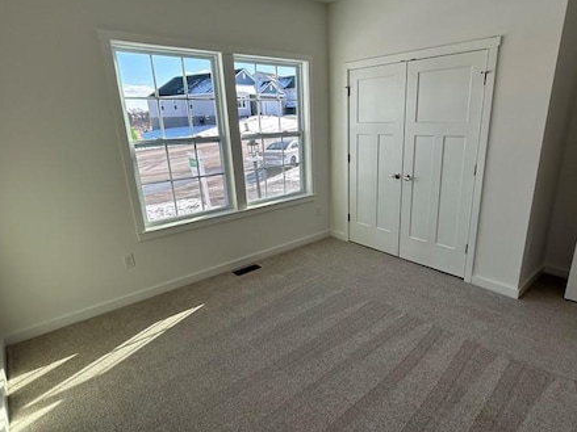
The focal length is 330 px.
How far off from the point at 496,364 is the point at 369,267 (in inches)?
60.8

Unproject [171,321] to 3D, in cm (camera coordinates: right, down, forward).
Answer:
(-88, 82, 266)

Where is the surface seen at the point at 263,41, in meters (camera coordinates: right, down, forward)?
(-0.21, -1.64, 3.19)

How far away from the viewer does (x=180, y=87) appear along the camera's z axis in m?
2.95

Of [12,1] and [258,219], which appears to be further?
[258,219]

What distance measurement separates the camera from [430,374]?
1.85m

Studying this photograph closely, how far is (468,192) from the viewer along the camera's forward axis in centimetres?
272

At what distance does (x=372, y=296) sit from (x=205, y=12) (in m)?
2.75

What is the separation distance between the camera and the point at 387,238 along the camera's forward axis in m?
3.55

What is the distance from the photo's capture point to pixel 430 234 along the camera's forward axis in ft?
10.2

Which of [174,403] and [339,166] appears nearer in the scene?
[174,403]

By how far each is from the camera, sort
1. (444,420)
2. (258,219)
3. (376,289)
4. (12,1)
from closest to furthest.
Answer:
(444,420), (12,1), (376,289), (258,219)

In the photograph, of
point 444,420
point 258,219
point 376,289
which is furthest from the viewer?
point 258,219

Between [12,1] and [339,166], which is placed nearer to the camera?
[12,1]

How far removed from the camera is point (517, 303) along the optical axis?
2.45m

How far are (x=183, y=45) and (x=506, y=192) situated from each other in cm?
284

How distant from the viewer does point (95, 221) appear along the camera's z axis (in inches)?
107

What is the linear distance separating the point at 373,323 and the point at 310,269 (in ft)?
3.49

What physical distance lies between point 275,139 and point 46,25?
1.92 meters

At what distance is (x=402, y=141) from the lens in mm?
3144

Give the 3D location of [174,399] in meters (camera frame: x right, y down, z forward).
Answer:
(-0.62, 1.03, 1.90)

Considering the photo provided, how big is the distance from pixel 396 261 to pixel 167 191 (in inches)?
91.7

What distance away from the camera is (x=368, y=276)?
10.2 feet
